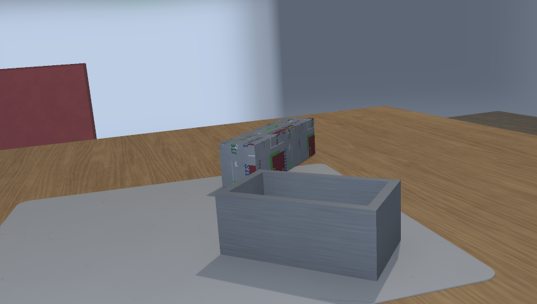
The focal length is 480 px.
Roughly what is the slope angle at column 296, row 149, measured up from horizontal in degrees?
about 90°
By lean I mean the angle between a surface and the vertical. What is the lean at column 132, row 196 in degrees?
about 90°
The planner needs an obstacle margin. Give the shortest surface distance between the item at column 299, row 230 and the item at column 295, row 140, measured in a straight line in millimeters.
about 110 millimeters
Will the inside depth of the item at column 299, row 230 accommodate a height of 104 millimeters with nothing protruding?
no
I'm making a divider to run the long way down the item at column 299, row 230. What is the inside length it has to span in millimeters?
about 124 millimeters
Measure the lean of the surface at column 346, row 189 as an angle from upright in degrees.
about 0°
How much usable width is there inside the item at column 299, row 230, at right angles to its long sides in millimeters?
about 64 millimeters
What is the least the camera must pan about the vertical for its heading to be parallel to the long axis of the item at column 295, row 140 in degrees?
about 28°
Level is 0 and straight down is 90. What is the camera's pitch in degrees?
about 13°
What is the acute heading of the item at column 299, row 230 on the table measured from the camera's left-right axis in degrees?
about 27°
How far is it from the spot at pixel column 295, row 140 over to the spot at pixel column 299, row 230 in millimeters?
about 327 millimeters
